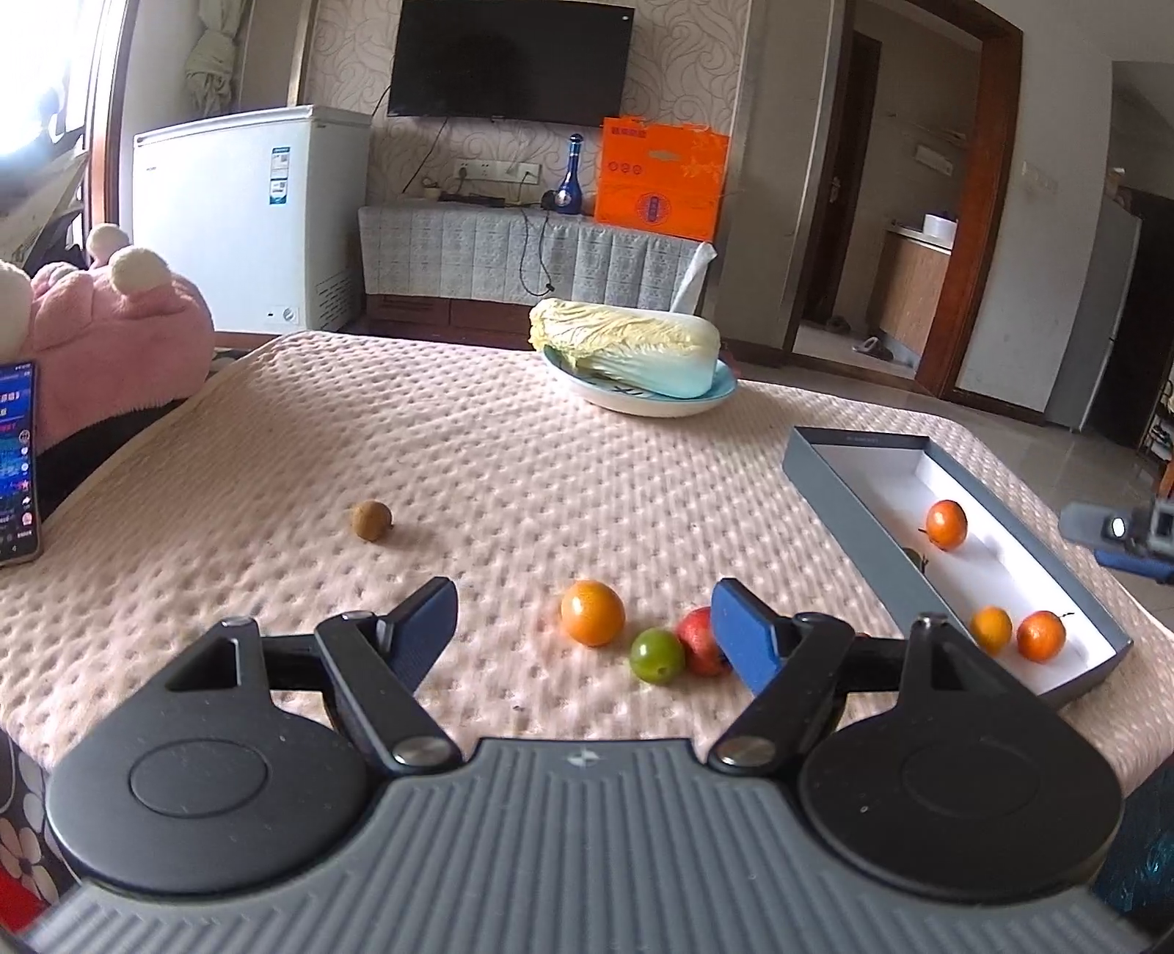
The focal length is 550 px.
If the orange at (593, 610) stays put and the pink plush toy at (132, 316) is nudged sideways toward it, is the pink plush toy at (132, 316) nudged right or left? Right
If this photo were cropped to just its left half, would most of the pink plush toy at (132, 316) survive the crop? Yes
If the picture were gradually cropped from its right side, which of the small brown fruit at (368, 518) or the orange at (593, 610) would survive longer? The small brown fruit
Would the pink plush toy at (132, 316) have a bigger row number than the orange at (593, 610) in an image array where row 0 is the top? No
If each object's y is its pixel distance from the top edge of the image, which is farther from zero, the pink plush toy at (132, 316) or the orange at (593, 610)? The orange
